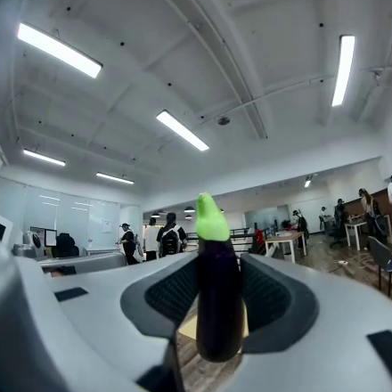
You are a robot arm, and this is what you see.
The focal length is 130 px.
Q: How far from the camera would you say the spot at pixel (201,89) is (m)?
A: Looks like 2.16 m.
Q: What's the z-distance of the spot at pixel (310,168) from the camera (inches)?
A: I'd estimate 93 in.
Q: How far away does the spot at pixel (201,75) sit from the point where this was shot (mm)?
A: Approximately 1860 mm.
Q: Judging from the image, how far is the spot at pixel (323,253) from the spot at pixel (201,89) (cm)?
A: It's about 546 cm.
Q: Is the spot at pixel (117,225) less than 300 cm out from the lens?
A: no
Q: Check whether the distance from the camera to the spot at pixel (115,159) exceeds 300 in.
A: no
